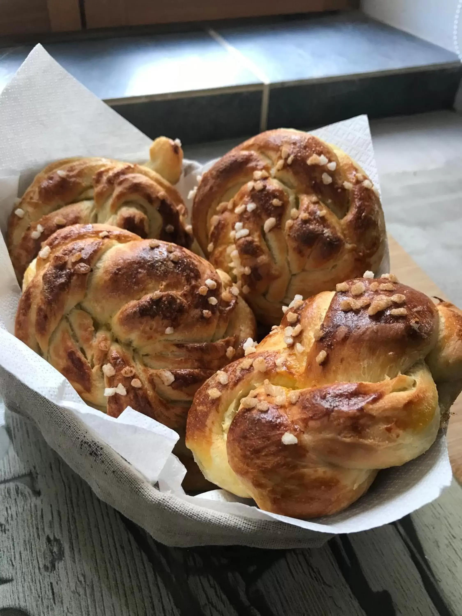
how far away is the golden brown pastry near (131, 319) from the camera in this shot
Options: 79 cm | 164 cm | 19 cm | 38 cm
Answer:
38 cm
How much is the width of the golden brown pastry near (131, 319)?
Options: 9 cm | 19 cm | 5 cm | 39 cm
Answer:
9 cm
